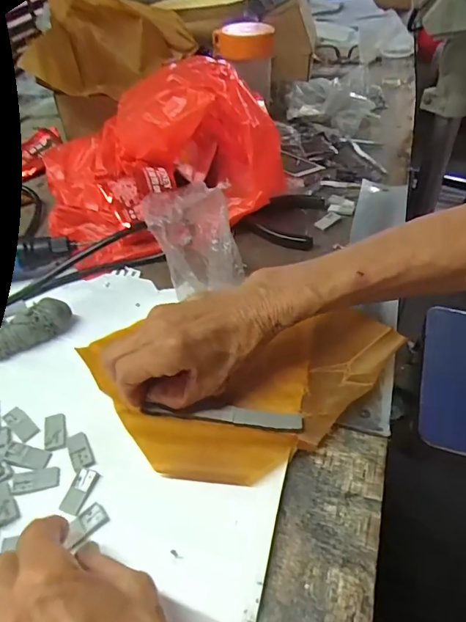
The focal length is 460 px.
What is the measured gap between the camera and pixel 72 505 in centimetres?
28.4

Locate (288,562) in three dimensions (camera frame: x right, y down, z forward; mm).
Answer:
(31, 141, 257)

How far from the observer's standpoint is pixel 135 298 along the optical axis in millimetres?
425

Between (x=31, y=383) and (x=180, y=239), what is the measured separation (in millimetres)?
165

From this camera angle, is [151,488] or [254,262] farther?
[254,262]

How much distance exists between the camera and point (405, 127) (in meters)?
0.68

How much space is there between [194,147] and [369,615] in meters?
0.49

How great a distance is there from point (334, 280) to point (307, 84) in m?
0.56

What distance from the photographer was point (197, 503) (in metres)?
0.28

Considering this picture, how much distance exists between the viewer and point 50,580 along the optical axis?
0.574ft

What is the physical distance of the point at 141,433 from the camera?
310 mm

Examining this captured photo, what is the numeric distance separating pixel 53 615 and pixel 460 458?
86.4 centimetres

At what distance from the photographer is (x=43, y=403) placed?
34.2 centimetres

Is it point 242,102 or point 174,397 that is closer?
point 174,397

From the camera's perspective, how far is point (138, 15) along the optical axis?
674mm

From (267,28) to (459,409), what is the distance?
0.77 meters

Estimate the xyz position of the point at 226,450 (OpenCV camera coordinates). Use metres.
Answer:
(-0.004, 0.087, 0.288)

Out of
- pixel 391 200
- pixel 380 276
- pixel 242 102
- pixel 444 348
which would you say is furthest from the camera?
pixel 444 348

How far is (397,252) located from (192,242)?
16.6 cm

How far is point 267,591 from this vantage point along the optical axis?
0.815ft

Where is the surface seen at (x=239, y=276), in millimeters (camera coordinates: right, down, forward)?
(6, -28, 369)

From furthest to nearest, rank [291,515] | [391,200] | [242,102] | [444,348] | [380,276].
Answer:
[444,348] → [391,200] → [242,102] → [380,276] → [291,515]

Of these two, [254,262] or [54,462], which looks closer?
[54,462]
